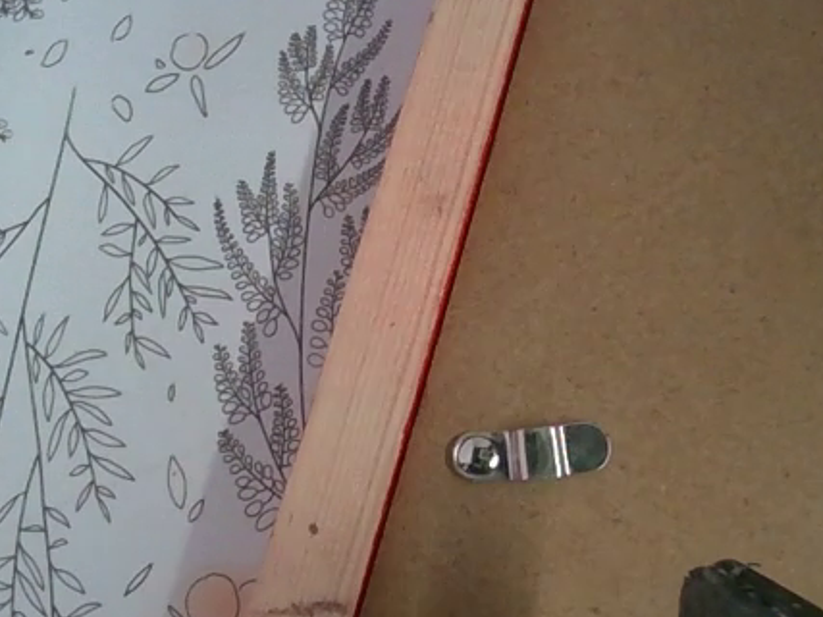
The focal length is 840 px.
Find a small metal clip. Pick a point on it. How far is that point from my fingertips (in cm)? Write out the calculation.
Where the fingertips would meet: pixel (328, 613), depth ≈ 9.5 cm
Small metal clip: pixel (561, 450), depth ≈ 12.5 cm
Ahead = object depth - fingertip depth = 12.5 - 9.5 = 3.0 cm
Right of the fingertips ≈ 3.6 cm
Down from the fingertips ≈ -1.4 cm
Distance = √(ahead² + right² + down²) = √(3.0² + 3.6² + (-1.4)²) = 4.9 cm
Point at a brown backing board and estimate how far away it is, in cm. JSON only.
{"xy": [793, 276], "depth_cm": 13.0}
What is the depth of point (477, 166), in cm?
13.3
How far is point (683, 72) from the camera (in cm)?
13.9
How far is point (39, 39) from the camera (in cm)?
17.5
